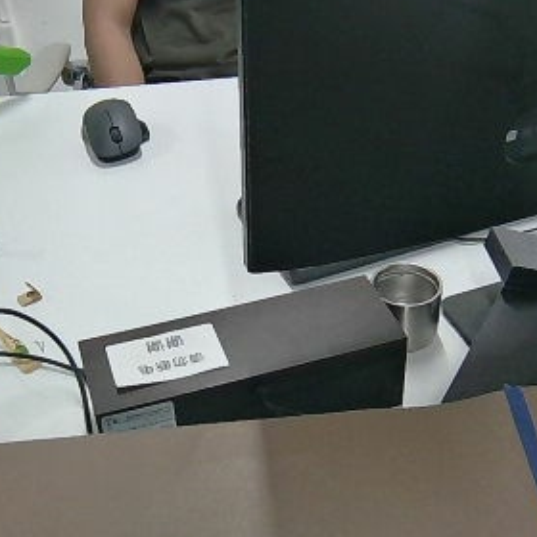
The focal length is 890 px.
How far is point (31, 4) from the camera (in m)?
2.259
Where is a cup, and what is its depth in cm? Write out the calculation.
Position in the image: (411, 290)
Edges: (397, 265), (435, 336)
Apparent size = sqrt((435 - 397)^2 + (336 - 265)^2) = 81 px
True size ≈ 6.5 cm
Depth = focal length * true size / apparent size = 890 * 6.5 / 81 = 71.4 cm
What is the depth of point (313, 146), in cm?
52.5
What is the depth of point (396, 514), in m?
0.474
